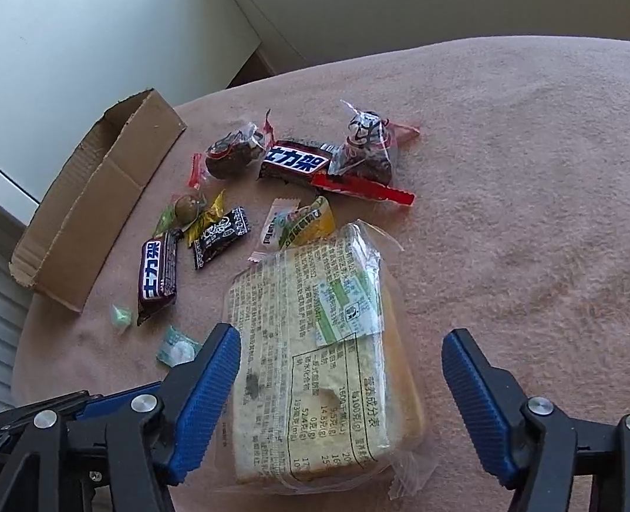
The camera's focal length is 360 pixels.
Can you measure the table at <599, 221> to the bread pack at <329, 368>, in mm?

They're about 145 millimetres apart.

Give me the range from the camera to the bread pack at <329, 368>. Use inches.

Somewhere near 5 inches.

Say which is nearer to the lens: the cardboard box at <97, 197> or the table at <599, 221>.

That would be the table.

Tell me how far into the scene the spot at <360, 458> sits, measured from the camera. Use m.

It's roughly 0.11 metres from the lens.

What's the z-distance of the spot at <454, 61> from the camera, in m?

0.24 metres or so.

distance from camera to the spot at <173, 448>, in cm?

The spot at <173, 448> sits about 7 centimetres away.

